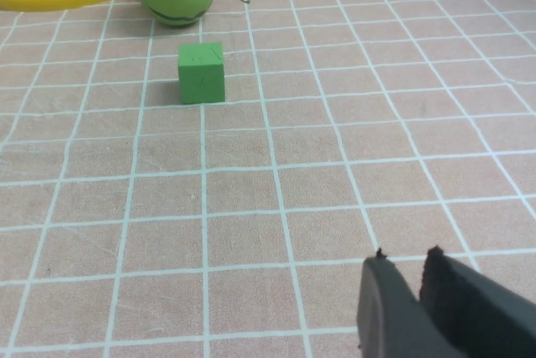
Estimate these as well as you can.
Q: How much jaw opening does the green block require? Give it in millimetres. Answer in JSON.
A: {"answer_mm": 35}
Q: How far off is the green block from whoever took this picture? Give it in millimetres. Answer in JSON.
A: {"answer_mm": 368}
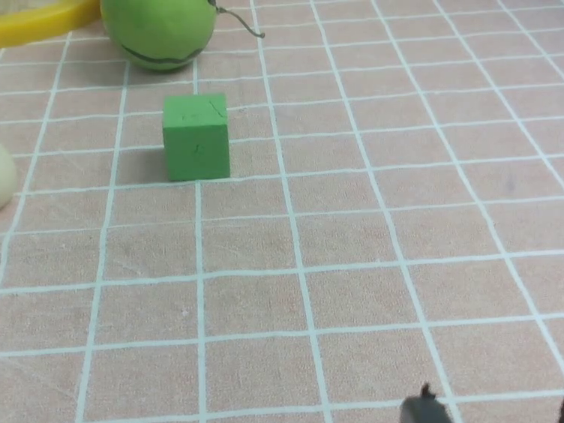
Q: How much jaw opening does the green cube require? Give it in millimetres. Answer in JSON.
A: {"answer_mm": 35}
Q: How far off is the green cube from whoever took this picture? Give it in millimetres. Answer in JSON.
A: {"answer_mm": 366}
